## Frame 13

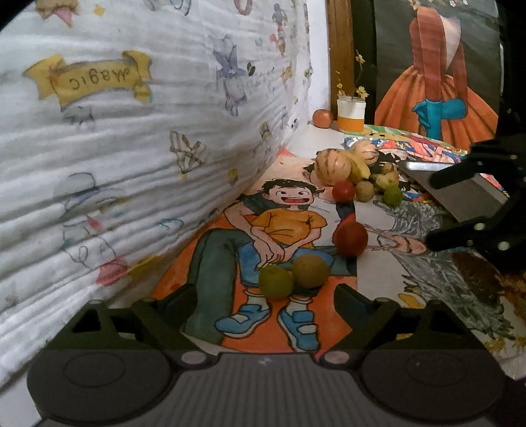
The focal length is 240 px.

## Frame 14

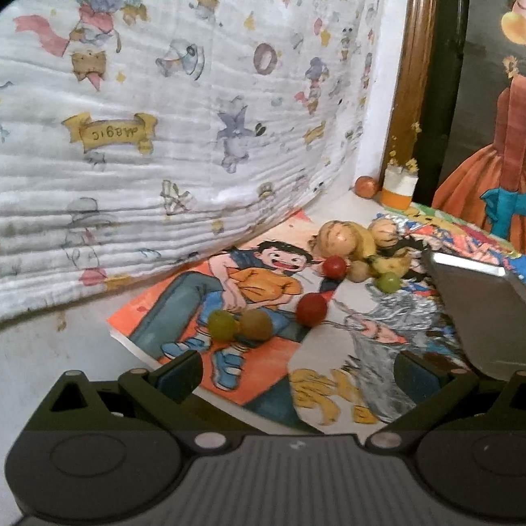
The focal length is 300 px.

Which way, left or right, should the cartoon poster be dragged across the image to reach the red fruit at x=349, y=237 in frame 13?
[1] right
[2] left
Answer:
2
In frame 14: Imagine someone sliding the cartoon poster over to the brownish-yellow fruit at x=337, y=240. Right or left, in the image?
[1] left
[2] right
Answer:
1
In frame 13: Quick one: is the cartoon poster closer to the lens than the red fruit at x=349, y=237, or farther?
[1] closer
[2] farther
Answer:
2
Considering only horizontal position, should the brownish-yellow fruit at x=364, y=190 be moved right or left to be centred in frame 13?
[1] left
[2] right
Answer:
1
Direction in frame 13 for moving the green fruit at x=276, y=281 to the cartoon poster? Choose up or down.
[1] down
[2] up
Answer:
2
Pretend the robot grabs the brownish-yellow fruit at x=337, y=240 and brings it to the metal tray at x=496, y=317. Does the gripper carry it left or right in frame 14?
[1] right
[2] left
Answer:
1
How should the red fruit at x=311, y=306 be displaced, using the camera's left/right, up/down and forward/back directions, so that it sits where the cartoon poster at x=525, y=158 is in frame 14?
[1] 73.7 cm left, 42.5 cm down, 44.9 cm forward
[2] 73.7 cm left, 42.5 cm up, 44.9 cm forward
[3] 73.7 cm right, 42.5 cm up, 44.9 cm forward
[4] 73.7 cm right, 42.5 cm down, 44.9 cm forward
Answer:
3
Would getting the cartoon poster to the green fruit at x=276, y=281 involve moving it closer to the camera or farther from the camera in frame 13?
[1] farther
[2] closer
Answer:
2
